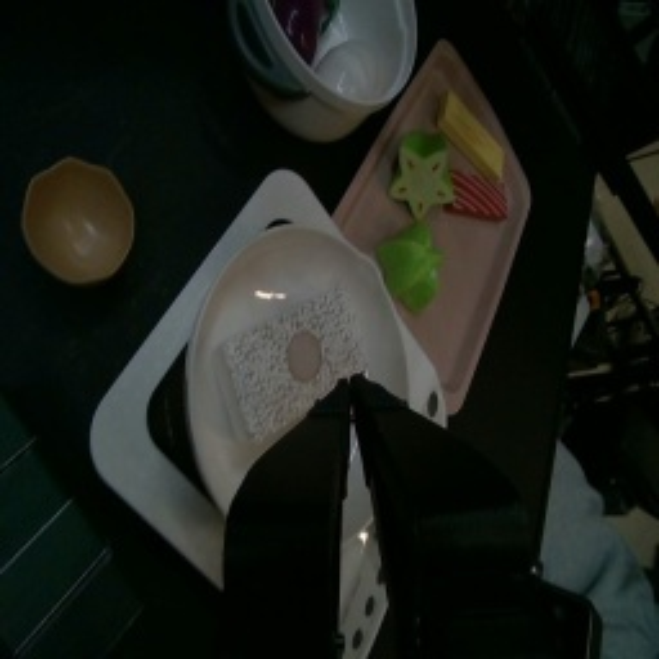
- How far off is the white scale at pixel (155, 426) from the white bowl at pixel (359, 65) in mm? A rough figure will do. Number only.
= 239
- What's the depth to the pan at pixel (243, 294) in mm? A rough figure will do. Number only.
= 193
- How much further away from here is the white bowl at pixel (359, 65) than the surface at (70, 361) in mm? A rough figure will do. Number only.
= 98
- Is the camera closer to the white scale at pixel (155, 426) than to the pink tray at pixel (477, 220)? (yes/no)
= Yes
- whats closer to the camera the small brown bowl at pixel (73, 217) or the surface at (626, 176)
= small brown bowl at pixel (73, 217)
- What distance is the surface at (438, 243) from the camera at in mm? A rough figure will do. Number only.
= 345
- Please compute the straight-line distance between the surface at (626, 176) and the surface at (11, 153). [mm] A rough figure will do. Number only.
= 631
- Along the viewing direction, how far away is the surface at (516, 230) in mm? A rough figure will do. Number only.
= 387
